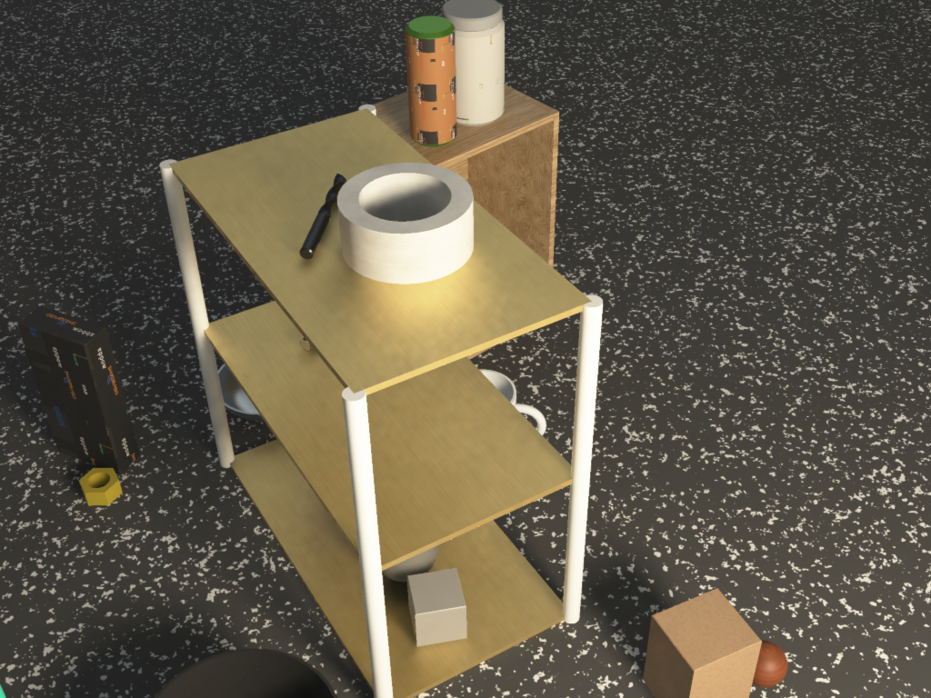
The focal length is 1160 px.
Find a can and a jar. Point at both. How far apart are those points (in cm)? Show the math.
Can: pixel (431, 80), depth: about 124.7 cm
Jar: pixel (478, 59), depth: about 128.1 cm
Difference in the image plane: about 6.0 cm
Depth difference = 128.1 - 124.7 = 3.4 cm
Straight-line distance = sqrt(difference in the image plane^2 + depth difference^2) = sqrt(6.0^2 + 3.4^2) = 6.9 cm
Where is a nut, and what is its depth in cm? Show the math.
Pixel: (97, 481)
Edge pixels: (84, 493), (117, 479)
Size in the image = sqrt((117 - 84)^2 + (493 - 479)^2) = 36 px
Actual size: about 3.8 cm
Distance from the camera = focal length * actual size / size in the image = 1160 * 3.8 / 36 = 122.4 cm
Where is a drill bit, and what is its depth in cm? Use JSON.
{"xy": [321, 220], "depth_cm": 99.2}
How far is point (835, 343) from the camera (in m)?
1.494
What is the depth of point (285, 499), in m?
1.284
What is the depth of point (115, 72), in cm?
214.5
